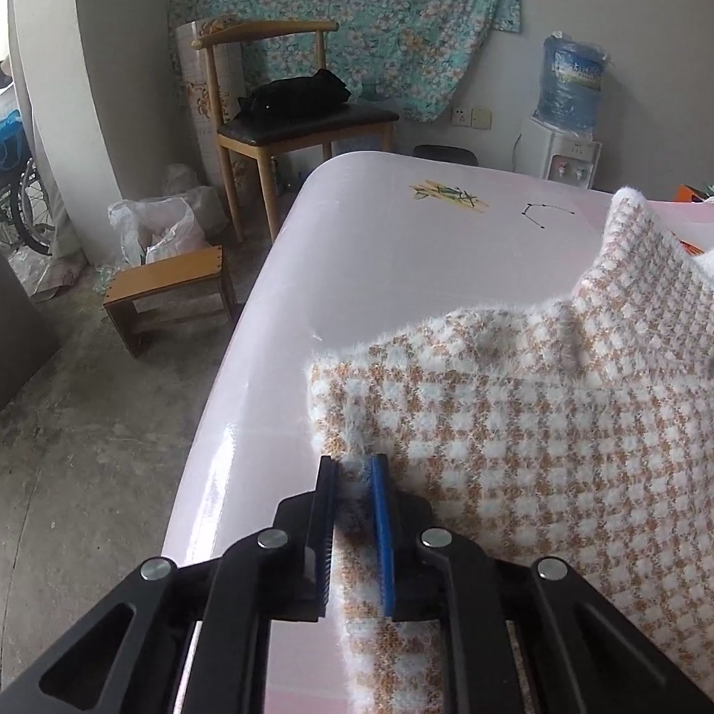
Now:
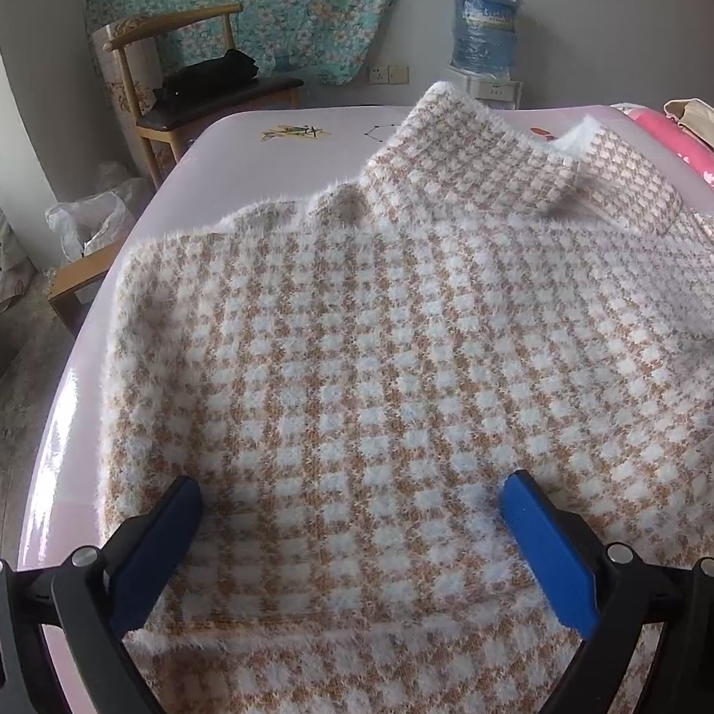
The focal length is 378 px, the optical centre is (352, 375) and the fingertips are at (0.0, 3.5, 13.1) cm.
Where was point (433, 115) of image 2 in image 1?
[634, 235]
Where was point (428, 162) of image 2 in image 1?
[638, 297]
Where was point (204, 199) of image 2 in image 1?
[361, 261]
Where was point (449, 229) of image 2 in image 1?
[665, 392]
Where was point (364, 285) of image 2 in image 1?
[607, 457]
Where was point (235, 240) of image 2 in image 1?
[481, 387]
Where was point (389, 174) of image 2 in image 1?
[605, 303]
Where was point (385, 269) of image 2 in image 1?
[622, 438]
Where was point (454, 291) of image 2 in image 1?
[674, 468]
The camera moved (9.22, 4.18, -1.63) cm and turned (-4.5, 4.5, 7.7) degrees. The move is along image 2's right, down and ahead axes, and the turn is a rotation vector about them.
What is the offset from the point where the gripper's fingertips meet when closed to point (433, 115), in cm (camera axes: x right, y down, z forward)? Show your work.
Match in image 1: (634, 235)
Lens distortion: too large to triangulate
Depth by eye ≈ 18.9 cm
Right of the camera ≈ 5.0 cm
Down from the camera ≈ -16.0 cm
Offset = (right, down, depth) − fingertips = (5.0, -16.0, 18.9) − (0.0, 3.5, 13.1) = (5.0, -19.5, 5.8) cm
Between the fingers? no
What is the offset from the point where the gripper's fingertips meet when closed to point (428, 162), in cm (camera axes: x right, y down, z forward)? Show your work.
Match in image 1: (638, 297)
Lens distortion: too large to triangulate
Depth by eye ≈ 17.9 cm
Right of the camera ≈ 4.1 cm
Down from the camera ≈ -11.5 cm
Offset = (right, down, depth) − fingertips = (4.1, -11.5, 17.9) − (0.0, 3.5, 13.1) = (4.1, -15.0, 4.8) cm
Between the fingers? no
